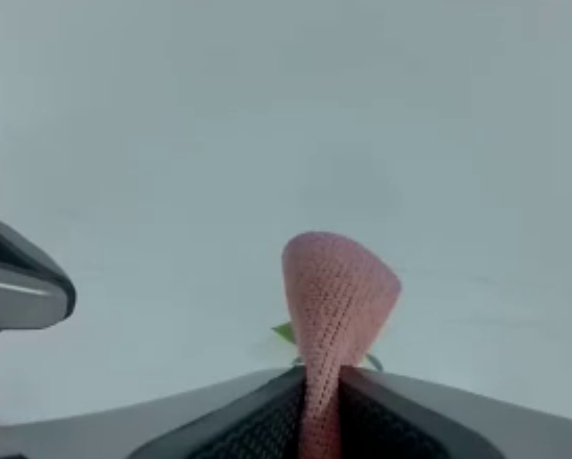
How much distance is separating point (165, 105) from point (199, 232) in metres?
0.320

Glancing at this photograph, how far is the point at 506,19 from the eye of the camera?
689mm

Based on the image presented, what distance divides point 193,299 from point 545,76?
1.143 meters

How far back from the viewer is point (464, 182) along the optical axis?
686mm

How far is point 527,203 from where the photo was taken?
2.216ft

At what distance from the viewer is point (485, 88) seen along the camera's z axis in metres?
0.689

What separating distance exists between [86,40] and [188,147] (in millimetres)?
472

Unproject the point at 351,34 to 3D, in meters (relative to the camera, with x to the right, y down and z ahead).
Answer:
(0.156, -0.500, 0.709)

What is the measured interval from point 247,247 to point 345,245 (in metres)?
0.583

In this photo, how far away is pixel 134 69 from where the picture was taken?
28.80 inches

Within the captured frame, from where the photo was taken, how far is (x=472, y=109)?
0.690 meters

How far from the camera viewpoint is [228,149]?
71.4 cm

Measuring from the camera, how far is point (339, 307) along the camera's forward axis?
0.368 feet

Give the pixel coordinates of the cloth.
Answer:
(335, 364)

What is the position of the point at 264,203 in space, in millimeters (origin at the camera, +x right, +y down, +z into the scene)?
(-50, -58, 707)
